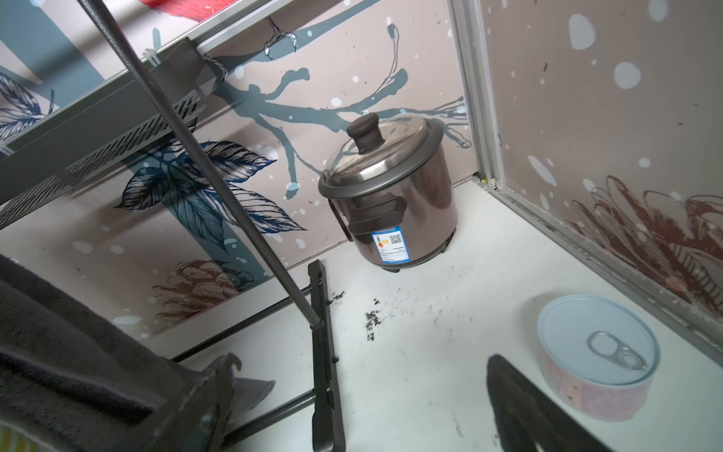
Does the tin can located at (599,353) lie on the left-hand or right-hand side of the gripper?
right
How much approach distance remains between the fingertips and the tin can located at (599,353)?
approx. 76 millimetres
